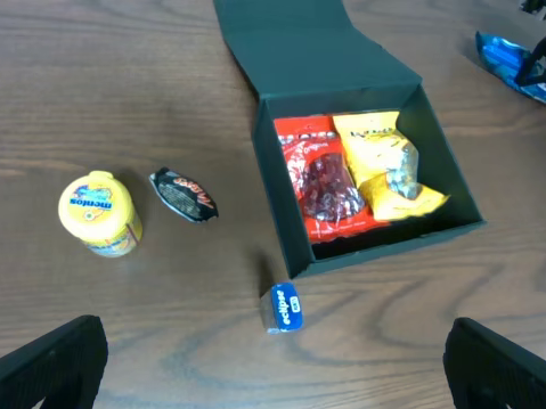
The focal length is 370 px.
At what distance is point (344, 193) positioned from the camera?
0.398m

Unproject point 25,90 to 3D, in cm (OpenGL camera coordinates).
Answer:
(-28.5, 13.1, -42.3)

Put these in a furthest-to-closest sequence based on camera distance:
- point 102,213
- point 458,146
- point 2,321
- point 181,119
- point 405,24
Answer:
1. point 405,24
2. point 458,146
3. point 181,119
4. point 2,321
5. point 102,213

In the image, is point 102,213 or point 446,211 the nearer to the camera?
point 102,213

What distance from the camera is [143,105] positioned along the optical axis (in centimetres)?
44.4

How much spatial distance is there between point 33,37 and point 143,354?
40.2 cm

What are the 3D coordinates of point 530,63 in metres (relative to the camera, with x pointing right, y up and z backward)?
(0.370, 0.203, -0.528)

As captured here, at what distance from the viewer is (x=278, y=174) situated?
1.263 feet

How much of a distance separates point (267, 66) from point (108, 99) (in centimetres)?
19.2

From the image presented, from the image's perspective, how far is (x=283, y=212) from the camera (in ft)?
1.287

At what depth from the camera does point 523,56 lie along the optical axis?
54.5 cm

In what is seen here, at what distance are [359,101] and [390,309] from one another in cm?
24.3

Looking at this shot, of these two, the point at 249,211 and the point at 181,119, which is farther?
the point at 181,119

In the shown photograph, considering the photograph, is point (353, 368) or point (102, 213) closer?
point (102, 213)

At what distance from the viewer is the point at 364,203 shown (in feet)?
1.312

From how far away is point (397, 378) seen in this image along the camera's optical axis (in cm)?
38.4

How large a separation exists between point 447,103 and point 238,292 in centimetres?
40.5

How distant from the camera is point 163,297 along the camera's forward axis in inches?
14.60

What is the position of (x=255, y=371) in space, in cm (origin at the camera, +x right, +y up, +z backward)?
(-1.7, -16.5, -36.2)

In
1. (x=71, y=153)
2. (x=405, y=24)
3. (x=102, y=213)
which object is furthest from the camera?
(x=405, y=24)

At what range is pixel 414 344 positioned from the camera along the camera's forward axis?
0.401 meters

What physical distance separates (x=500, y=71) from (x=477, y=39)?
0.061 meters

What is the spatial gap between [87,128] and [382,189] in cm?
33.8
